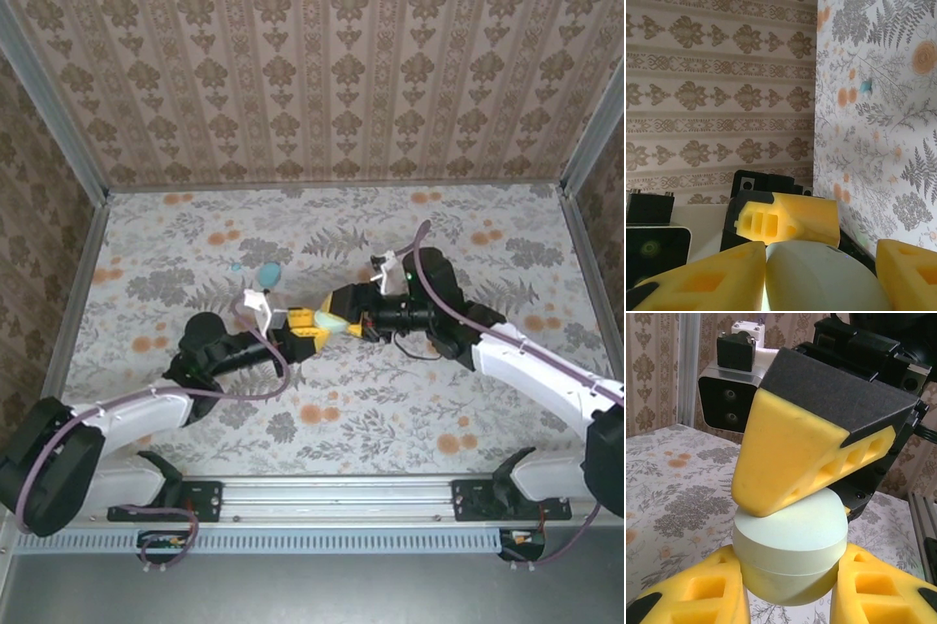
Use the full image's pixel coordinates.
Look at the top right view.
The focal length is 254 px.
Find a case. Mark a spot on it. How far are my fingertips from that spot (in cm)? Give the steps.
Where the fingertips would meet: at (821, 251), depth ≈ 9.3 cm
Case: at (818, 278), depth ≈ 7.5 cm
Ahead = object depth - fingertip depth = 7.5 - 9.3 = -1.8 cm
Right of the fingertips ≈ -0.1 cm
Down from the fingertips ≈ 0.1 cm
Distance = √(ahead² + right² + down²) = √((-1.8)² + (-0.1)² + 0.1²) = 1.8 cm
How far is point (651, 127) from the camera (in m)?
0.58
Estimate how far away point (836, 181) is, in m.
0.56
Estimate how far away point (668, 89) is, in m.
0.58
